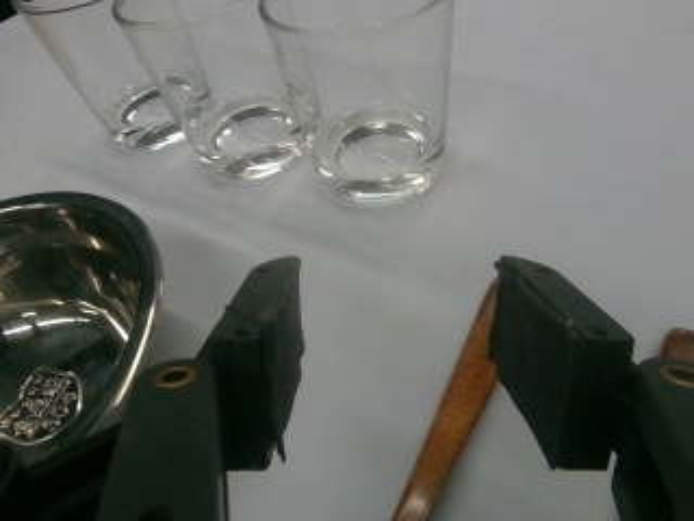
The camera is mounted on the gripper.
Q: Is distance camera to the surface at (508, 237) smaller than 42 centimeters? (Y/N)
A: Y
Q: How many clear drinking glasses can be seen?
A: Three glasses
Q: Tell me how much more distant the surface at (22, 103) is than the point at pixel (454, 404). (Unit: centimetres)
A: ~19 centimeters
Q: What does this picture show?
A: A dark two-jawed gripper is held over a white surface with clear glasses, a shiny metal bowl and brown wooden items on it.
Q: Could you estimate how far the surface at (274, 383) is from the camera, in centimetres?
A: ~8 centimeters
